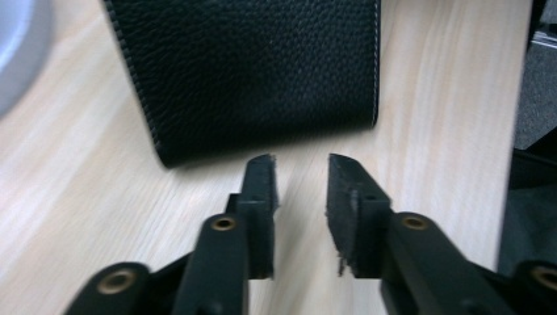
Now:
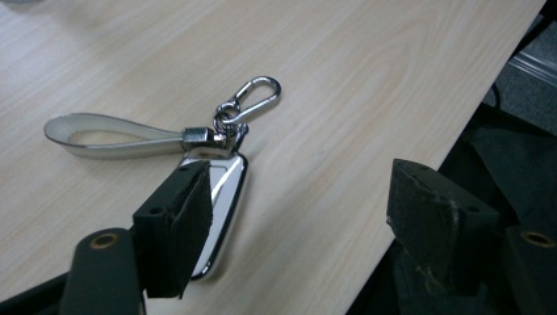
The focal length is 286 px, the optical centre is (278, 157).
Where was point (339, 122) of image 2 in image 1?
out of view
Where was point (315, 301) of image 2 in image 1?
out of view
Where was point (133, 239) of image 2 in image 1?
on the gripper
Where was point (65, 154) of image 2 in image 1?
out of view
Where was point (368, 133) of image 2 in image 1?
out of view
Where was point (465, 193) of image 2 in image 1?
on the gripper
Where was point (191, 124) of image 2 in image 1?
out of view
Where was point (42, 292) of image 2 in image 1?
on the gripper
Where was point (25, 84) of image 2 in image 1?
out of view
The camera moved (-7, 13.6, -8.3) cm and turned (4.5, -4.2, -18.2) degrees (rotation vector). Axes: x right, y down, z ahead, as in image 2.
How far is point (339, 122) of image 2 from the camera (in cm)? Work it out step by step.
In image 1: out of view, so can't triangulate
Depth by eye ≈ 17.5 cm
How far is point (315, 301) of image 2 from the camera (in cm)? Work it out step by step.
In image 1: out of view, so can't triangulate
Depth by eye ≈ 13.5 cm
